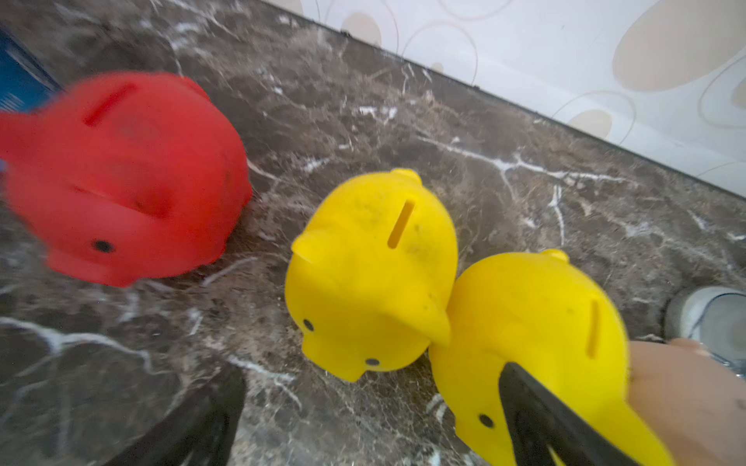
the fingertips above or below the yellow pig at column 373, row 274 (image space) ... below
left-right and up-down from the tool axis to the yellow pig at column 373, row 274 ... right: 0 millimeters; up: 18 millimeters
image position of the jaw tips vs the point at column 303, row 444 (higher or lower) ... higher
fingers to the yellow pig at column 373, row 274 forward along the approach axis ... 36 millimeters
